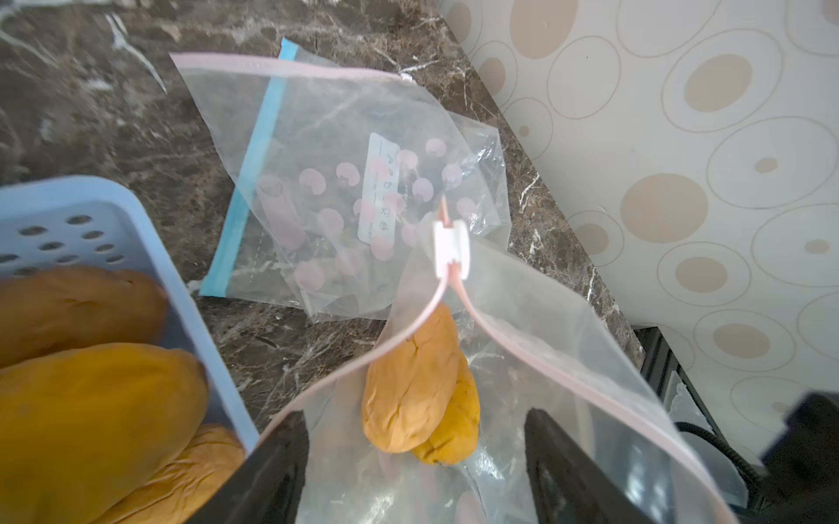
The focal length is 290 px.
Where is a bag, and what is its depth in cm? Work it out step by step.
Position in the image: (342, 177)
Opposite edges: (338, 68), (348, 316)
Span in the image = sqrt((348 - 338)^2 + (316 - 68)^2) = 248 px
Physical span ≈ 25.9 cm
Distance from the camera = focal length * physical span / span in the image = 290 * 25.9 / 248 = 30.3 cm
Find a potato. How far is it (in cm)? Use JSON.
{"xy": [94, 313], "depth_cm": 13.7}
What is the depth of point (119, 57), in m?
0.228
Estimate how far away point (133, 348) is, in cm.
12.3
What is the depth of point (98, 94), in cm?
21.4
